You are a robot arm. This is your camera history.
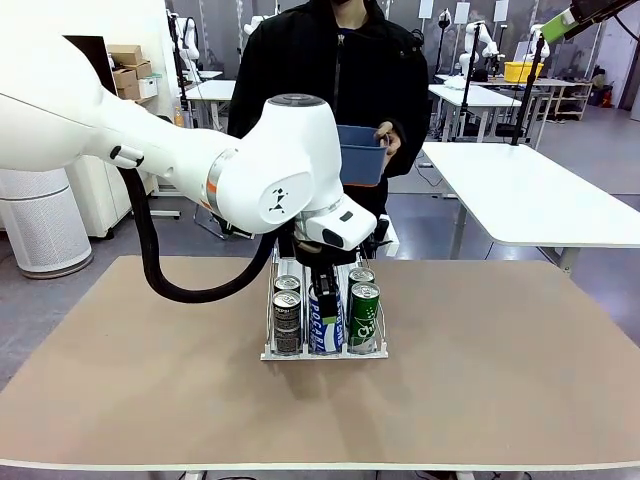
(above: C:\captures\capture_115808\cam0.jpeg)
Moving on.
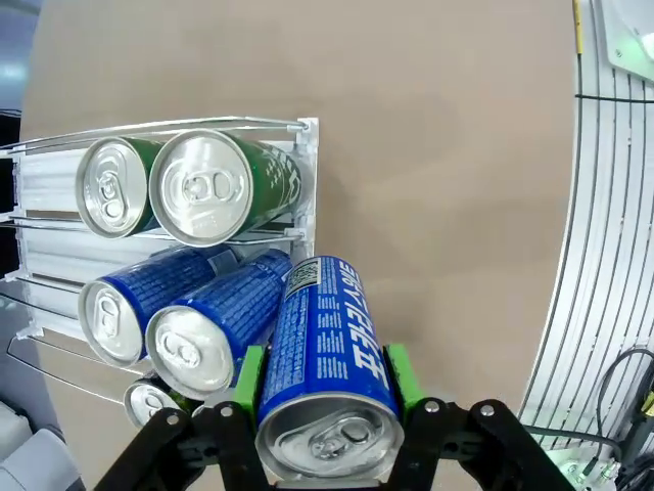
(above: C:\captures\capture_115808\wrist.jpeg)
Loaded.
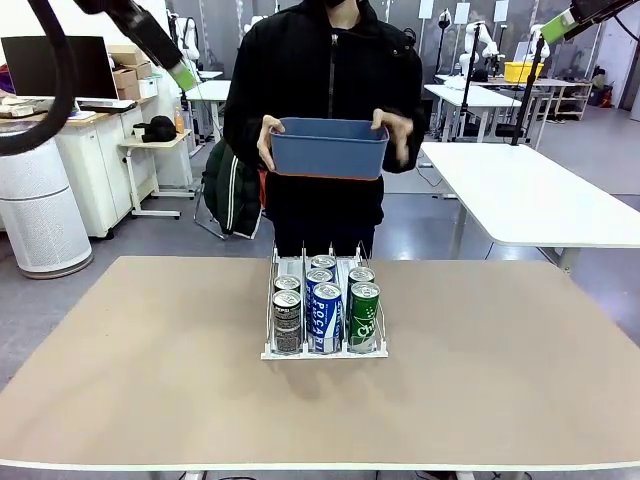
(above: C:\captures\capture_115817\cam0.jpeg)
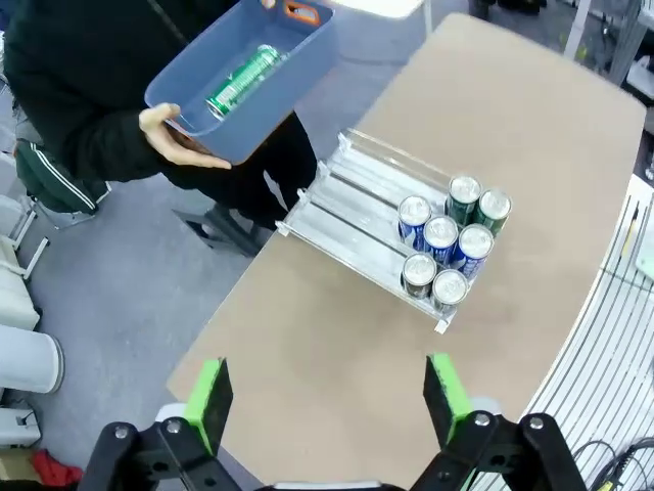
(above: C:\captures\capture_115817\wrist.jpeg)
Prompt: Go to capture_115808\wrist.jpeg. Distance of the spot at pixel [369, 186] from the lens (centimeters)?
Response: The depth is 28.6 cm.

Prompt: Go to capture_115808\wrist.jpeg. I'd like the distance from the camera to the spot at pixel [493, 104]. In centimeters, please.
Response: Close to 25.9 cm.

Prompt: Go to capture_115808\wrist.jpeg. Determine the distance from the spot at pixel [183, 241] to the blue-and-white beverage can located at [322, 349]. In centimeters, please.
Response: Best guess: 8.3 cm.

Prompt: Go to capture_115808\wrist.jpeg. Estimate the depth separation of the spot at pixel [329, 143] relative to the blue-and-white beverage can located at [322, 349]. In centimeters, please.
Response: 16.2 cm, approximately.

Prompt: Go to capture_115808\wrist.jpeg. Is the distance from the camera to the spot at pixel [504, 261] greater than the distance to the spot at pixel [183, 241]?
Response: Yes.

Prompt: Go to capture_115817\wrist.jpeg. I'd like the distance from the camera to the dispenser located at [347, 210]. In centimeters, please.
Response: It's 72.6 cm away.

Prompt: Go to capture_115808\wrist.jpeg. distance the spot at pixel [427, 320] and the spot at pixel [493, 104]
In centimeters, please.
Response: It's about 18.8 cm.

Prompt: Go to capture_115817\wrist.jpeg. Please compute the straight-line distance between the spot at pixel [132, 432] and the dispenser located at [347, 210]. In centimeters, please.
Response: About 65.6 cm apart.

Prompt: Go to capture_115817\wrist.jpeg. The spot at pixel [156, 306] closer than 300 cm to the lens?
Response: Yes.

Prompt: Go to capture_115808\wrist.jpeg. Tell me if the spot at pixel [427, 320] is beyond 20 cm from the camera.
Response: Yes.

